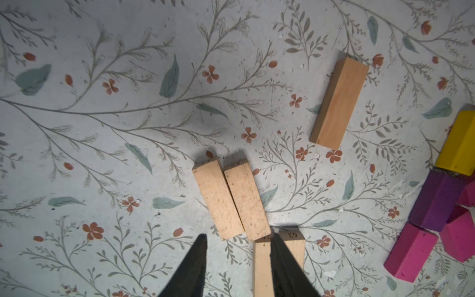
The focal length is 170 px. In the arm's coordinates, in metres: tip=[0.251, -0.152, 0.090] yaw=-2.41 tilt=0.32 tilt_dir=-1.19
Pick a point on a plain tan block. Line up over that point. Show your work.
Plain tan block: pixel (210, 178)
Spot straight below the gripper: (230, 194)
Offset right in the picture ≈ -0.018 m
Offset up in the picture ≈ 0.015 m
Picture right, in the arm's axes = (cos(yaw), sin(yaw)) = (cos(-2.41), sin(-2.41)) = (-0.744, -0.668)
Picture up, in the arm's axes = (-sin(yaw), cos(yaw)) = (0.668, -0.744)
Move = offset right * picture right + offset up * picture up = -0.018 * (-0.744, -0.668) + 0.015 * (0.668, -0.744) = (0.023, 0.001) m
Target = tip + move = (0.251, -0.152) + (0.023, 0.001) = (0.274, -0.151) m
Length of the move = sqrt(0.023^2 + 0.001^2) = 0.023 m
Lined up before the move (within 0.02 m)? 0.023 >= 0.02, so no
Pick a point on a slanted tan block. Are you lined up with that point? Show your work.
Slanted tan block: pixel (347, 81)
Spot straight below the gripper: (230, 194)
Offset right in the picture ≈ 0.105 m
Offset up in the picture ≈ 0.095 m
Picture right, in the arm's axes = (cos(yaw), sin(yaw)) = (cos(-2.41), sin(-2.41)) = (-0.744, -0.668)
Picture up, in the arm's axes = (-sin(yaw), cos(yaw)) = (0.668, -0.744)
Move = offset right * picture right + offset up * picture up = 0.105 * (-0.744, -0.668) + 0.095 * (0.668, -0.744) = (-0.015, -0.141) m
Target = tip + move = (0.251, -0.152) + (-0.015, -0.141) = (0.236, -0.293) m
Length of the move = sqrt((-0.015)^2 + (-0.141)^2) = 0.142 m
Lined up (within 0.02 m)? 0.142 >= 0.02, so no
